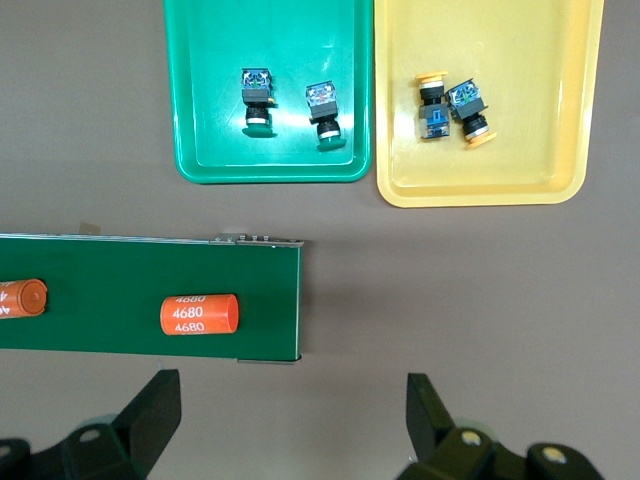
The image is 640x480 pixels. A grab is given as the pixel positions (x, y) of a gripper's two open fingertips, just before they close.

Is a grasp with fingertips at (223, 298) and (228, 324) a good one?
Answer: No

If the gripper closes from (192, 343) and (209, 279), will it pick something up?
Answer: Yes

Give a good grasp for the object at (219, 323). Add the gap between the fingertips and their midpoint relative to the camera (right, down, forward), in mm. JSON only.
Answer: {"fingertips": [[198, 286], [204, 336]], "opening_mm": 66, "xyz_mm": [-151, 88, 482]}

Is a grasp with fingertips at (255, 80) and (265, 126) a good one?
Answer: No

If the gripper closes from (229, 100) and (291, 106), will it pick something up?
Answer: Yes

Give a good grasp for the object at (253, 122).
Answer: [[237, 103], [282, 104]]

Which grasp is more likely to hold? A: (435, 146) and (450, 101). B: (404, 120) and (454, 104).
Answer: B

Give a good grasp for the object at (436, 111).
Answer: [[409, 111], [449, 104]]

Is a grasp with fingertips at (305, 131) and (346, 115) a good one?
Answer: Yes

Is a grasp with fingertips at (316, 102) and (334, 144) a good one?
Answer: No

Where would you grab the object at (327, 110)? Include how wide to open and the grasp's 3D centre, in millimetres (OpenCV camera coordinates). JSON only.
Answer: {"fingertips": [[302, 123], [345, 111]], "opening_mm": 58, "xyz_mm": [2, -160, 500]}

